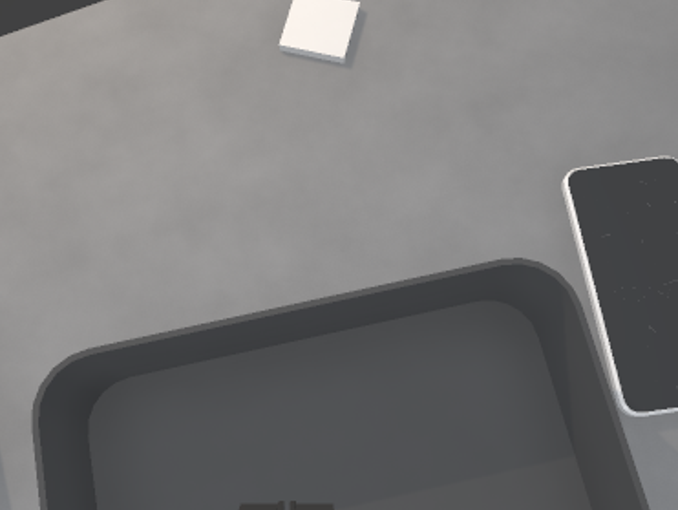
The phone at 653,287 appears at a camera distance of 0.42 m.
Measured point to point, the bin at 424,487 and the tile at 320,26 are 0.32 m apart.
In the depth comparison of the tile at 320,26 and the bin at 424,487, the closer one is the bin.
